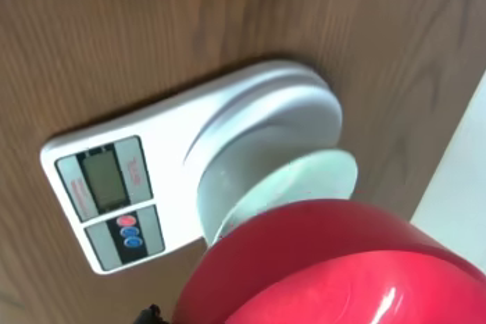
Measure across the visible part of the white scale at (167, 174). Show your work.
Real size ≈ 21.5 cm
Edge pixels: (63, 211), (341, 117)
Apparent size = √((341 − 63)² + (211 − 117)²) = 293 px
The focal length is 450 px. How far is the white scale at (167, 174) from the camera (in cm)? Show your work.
Depth = focal length × real size / apparent size = 450 × 21.5 / 293 = 33.0 cm
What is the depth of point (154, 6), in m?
0.25
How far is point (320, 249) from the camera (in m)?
0.08
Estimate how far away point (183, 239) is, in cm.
38.7
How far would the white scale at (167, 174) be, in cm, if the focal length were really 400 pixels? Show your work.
Depth = focal length × real size / apparent size = 400 × 21.5 / 293 = 29.4 cm
